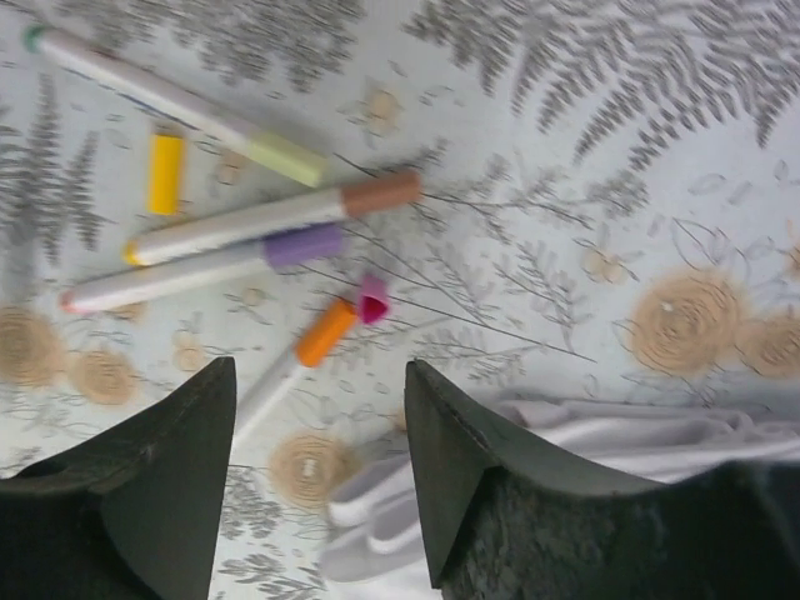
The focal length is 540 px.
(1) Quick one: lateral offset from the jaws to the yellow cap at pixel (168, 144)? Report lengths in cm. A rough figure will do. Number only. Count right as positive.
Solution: -6
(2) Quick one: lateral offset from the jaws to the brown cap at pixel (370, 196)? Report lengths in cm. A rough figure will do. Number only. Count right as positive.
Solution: 2
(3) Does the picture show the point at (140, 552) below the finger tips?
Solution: yes
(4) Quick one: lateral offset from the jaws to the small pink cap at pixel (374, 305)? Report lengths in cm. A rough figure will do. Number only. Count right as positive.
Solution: 2
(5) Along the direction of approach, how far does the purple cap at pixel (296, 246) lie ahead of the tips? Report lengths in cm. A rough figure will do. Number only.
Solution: 7
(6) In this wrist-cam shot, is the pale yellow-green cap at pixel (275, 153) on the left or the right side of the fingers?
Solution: left
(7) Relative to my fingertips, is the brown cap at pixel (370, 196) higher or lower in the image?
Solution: higher
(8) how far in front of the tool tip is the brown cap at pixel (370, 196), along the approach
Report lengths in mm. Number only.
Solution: 84
